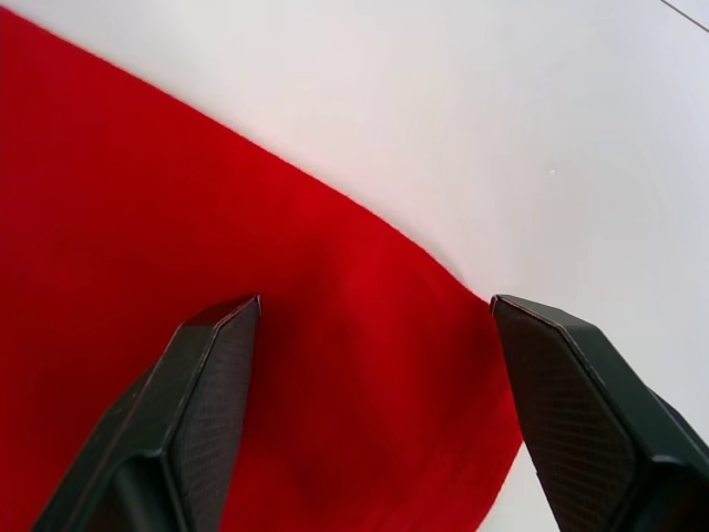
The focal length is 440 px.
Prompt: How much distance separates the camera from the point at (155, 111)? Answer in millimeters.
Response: 96 millimeters

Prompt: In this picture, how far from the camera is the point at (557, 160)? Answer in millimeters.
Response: 127 millimeters

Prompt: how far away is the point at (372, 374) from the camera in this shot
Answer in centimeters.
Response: 9.5 centimeters

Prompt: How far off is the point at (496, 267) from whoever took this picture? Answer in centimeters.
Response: 11.1 centimeters

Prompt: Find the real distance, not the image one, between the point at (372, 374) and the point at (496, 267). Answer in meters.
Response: 0.043 meters

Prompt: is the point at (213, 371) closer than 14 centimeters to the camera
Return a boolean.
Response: true

